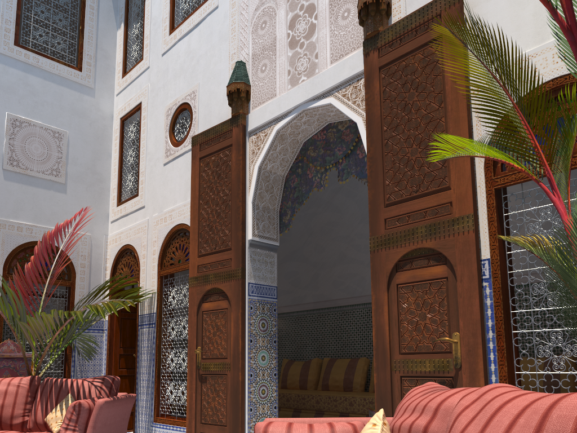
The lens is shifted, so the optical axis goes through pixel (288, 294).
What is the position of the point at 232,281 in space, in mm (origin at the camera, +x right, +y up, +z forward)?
(-389, 90, 3428)

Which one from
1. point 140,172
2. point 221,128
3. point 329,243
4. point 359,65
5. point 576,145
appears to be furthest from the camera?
point 329,243

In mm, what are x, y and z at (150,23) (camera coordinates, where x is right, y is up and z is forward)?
(-1372, 2687, 4895)

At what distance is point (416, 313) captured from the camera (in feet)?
7.83

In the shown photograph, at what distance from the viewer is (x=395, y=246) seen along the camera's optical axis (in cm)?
249

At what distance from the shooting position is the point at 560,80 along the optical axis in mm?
2061

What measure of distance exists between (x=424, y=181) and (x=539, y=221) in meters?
0.57

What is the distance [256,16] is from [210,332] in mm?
2342

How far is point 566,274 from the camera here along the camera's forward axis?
1215 millimetres

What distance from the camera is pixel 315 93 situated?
308cm

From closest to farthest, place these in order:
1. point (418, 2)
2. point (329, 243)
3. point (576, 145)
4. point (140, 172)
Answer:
point (576, 145) → point (418, 2) → point (140, 172) → point (329, 243)

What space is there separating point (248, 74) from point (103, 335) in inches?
115

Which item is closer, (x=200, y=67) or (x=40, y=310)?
(x=40, y=310)

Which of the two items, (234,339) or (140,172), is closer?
(234,339)

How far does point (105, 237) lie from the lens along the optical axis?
5.12 m

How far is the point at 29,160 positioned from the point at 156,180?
4.19 feet

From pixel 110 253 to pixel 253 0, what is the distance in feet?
8.98

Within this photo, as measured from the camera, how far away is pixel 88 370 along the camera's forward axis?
4854 millimetres

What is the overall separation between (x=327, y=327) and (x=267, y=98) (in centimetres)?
310

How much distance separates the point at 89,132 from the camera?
5128mm

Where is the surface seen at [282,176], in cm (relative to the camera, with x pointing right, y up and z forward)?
(-5, 86, 361)

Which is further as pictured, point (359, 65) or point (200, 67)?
point (200, 67)

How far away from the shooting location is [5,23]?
4.66 metres
